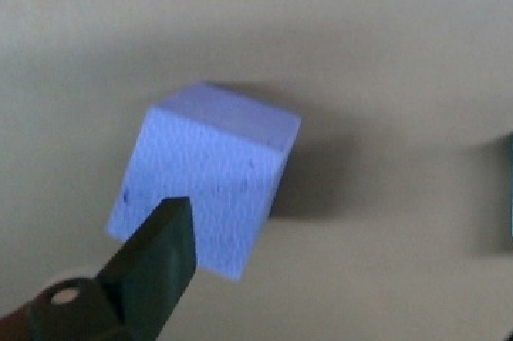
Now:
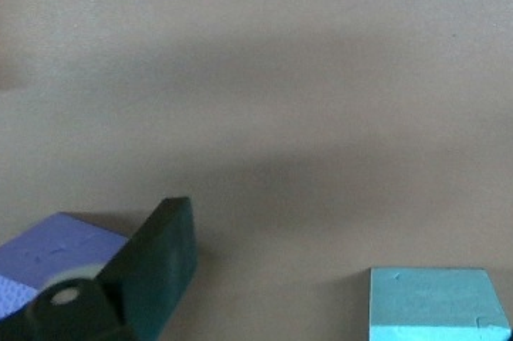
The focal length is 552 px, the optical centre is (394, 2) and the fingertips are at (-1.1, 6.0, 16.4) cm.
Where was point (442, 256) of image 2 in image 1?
out of view
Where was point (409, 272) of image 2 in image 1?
out of view
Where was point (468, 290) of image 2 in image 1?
out of view
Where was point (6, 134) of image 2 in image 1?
[146, 5]
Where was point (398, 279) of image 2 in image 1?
out of view
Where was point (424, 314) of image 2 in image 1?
out of view
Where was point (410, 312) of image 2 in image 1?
out of view
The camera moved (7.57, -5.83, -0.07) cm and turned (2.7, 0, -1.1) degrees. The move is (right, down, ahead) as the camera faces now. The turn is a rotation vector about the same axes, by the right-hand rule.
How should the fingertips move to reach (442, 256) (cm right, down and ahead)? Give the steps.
Same point in image 1: out of view, so can't triangulate
Estimated depth ~ 29.6 cm
Right of the camera = (x - centre x) * depth / focal length = (442 - 394) * 29.6 / 552 = 2.6 cm
Down from the camera = (y - centre y) * depth / focal length = (256 - 2) * 29.6 / 552 = 13.6 cm
Offset = (right, down, depth) - fingertips = (2.6, 13.6, 29.6) - (-1.1, 6.0, 16.4) = (3.7, 7.6, 13.2) cm
Is that point where the fingertips would close? no
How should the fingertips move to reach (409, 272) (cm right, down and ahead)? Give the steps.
Same point in image 1: out of view, so can't triangulate
Estimated depth ~ 29.1 cm
Right of the camera ~ 0.8 cm
Down from the camera ~ 14.4 cm
Offset = (right, down, depth) - fingertips = (0.8, 14.4, 29.1) - (-1.1, 6.0, 16.4) = (1.9, 8.4, 12.7) cm
Is that point where the fingertips would close? no
